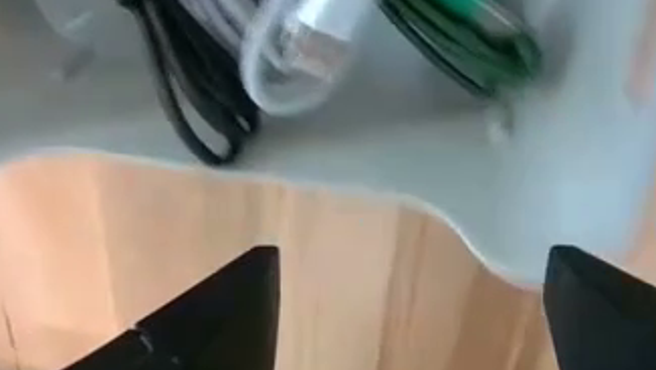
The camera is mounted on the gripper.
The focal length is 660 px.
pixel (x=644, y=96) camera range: 159 mm
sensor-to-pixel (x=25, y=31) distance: 223 mm
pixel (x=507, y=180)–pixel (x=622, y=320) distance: 102 mm
